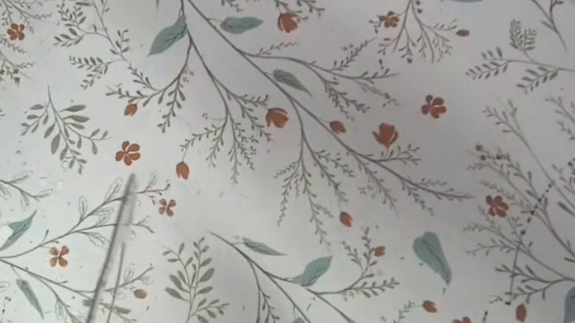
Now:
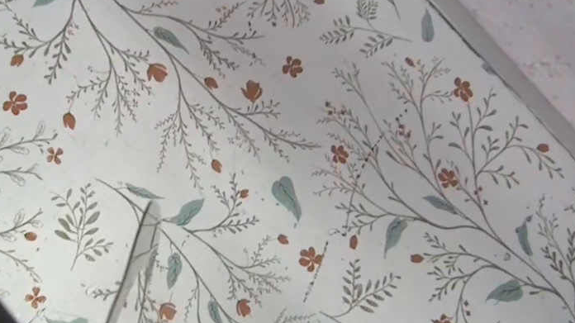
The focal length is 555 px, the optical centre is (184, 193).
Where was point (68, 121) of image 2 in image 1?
[182, 170]
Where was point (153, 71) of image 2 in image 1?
[272, 116]
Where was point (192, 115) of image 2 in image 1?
[317, 162]
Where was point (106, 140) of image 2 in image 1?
[222, 191]
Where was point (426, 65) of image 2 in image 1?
out of view
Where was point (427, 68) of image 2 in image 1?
out of view
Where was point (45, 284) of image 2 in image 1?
out of view
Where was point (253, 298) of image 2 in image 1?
out of view
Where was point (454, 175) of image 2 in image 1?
out of view
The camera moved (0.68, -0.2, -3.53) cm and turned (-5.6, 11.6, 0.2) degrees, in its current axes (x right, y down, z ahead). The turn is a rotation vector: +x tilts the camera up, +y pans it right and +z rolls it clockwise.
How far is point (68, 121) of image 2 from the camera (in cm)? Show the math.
Match in image 1: (182, 170)
Lens distortion: small
Without the rotation = (182, 170) rotated by (5.6, -11.6, -0.2) degrees = (67, 114)
Parallax in y = 114 − 121 = -7 px, too small to triangulate
Depth by eye ≈ 39.8 cm
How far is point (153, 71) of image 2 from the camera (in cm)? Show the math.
Match in image 1: (272, 116)
Lens distortion: small, but non-square pixels can throw off triangulation
Depth by eye ≈ 41.8 cm
